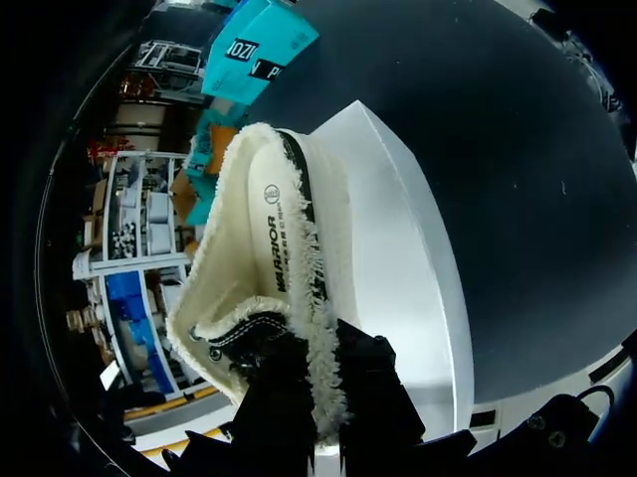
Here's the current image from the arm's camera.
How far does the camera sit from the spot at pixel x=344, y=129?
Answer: approx. 13.8 cm
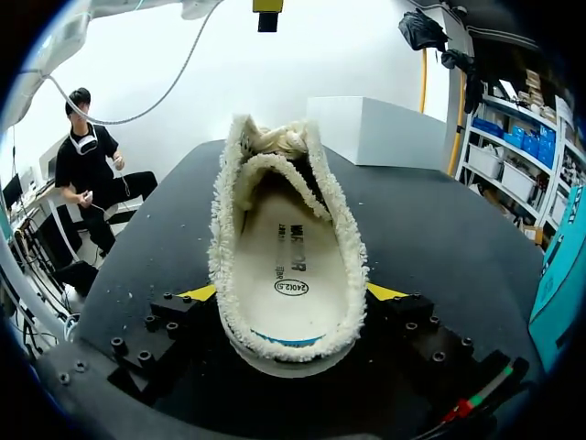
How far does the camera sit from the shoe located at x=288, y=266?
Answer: approx. 10.6 cm
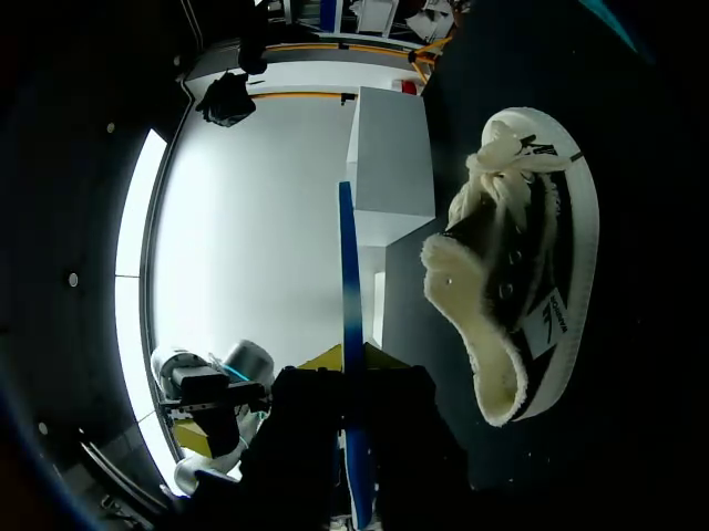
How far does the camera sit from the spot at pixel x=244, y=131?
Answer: approx. 165.1 cm
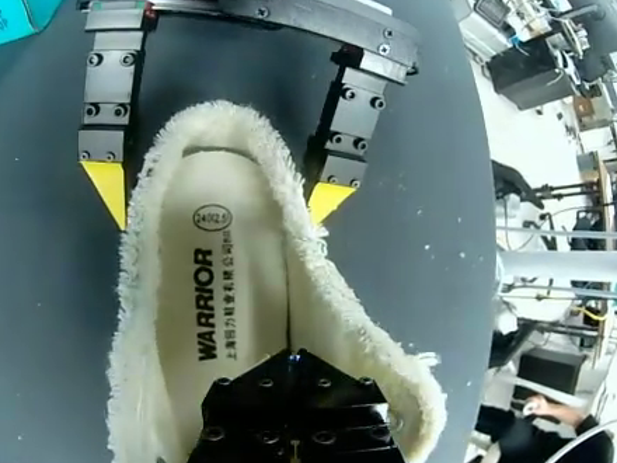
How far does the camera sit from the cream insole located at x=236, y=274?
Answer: approx. 12.8 cm
